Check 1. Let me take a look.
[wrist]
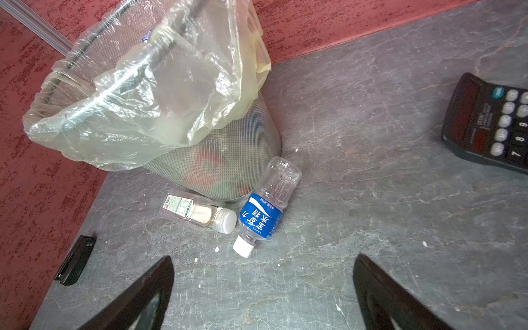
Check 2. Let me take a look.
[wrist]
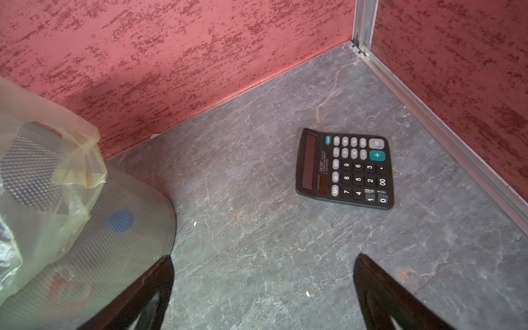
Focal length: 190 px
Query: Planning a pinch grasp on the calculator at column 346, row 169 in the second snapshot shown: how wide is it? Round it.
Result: 6 inches
